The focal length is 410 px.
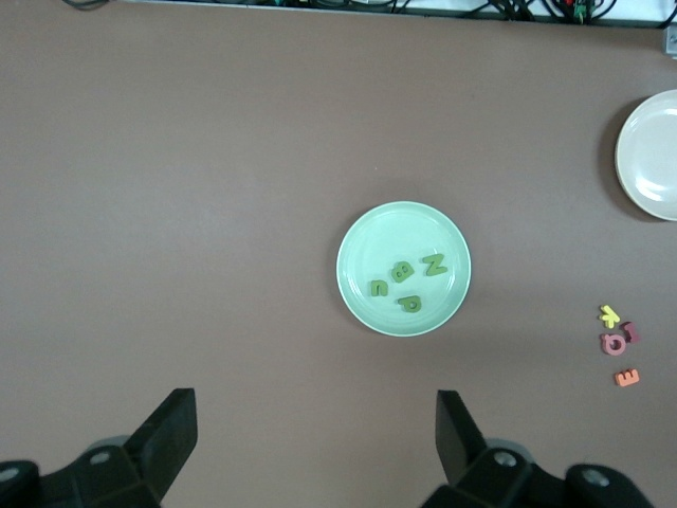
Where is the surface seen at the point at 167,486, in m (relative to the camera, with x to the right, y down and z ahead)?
(-0.054, 0.070, 0.126)

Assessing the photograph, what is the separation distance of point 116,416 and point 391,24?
0.731m

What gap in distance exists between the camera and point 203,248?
0.619 meters

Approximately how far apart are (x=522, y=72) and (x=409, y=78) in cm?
17.7

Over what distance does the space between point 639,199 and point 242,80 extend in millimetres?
636

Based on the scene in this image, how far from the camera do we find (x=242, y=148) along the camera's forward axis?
618 millimetres

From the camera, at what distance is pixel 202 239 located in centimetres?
61.8

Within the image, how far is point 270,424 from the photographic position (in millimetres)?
630

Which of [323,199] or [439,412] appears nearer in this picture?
[439,412]

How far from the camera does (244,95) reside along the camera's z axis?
2.022 ft

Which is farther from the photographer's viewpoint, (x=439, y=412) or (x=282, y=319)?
(x=282, y=319)

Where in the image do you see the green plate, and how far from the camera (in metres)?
(386, 238), 0.625 metres

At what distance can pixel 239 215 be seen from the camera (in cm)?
62.0

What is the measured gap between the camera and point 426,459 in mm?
641

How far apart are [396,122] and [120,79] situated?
1.376 feet

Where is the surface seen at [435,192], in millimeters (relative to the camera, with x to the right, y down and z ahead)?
(144, -102, 632)

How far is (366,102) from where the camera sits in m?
0.624
